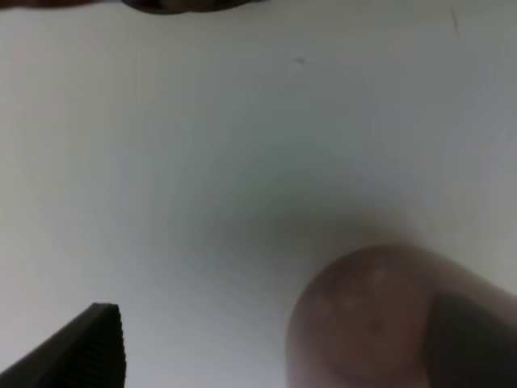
how far in front of the tool tip is the cup at 363,323, along the approach I'd say 2.2 centimetres.
Lateral offset direction of the cup at 363,323 relative to the TCP: left or right? That's right.
Teleop check: in the wrist view, should I jog up or down to line up with the cup at 363,323, and how far? That's 2.0 centimetres down, gripper frame.
